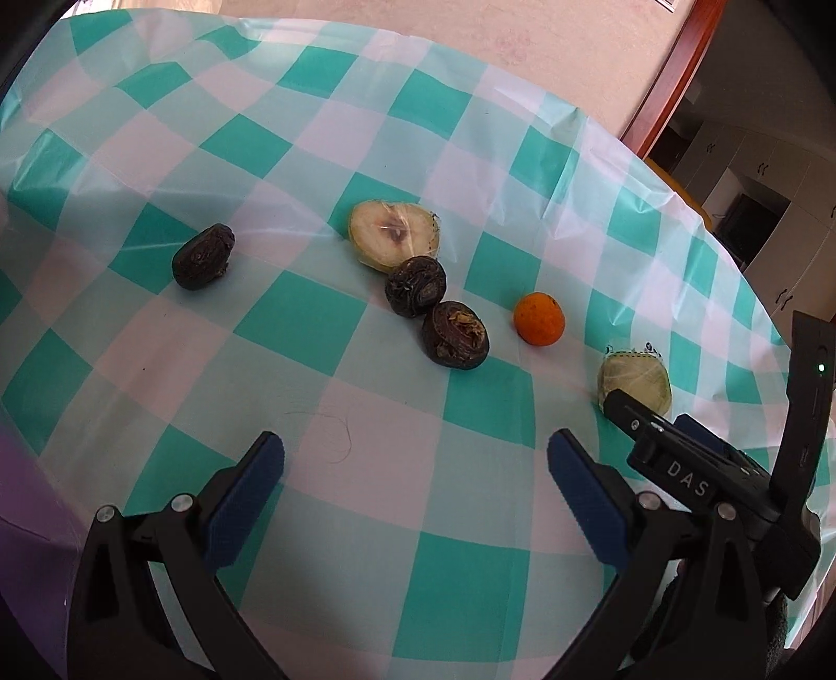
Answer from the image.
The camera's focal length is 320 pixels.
If a background remover erased everything farther away than the nearer of the small orange located at x=538, y=315 and the dark wrinkled fruit located at x=198, y=263, would the small orange located at x=538, y=315 be erased? Yes
To slide the smaller dark fruit located at x=416, y=286 away from the dark wrinkled fruit located at x=198, y=263, which way should I push it, right or left, from the camera's view? Right
Moving a pointer leftward across the image, is the dark wrinkled fruit located at x=198, y=263 reached after the small orange located at x=538, y=315? Yes
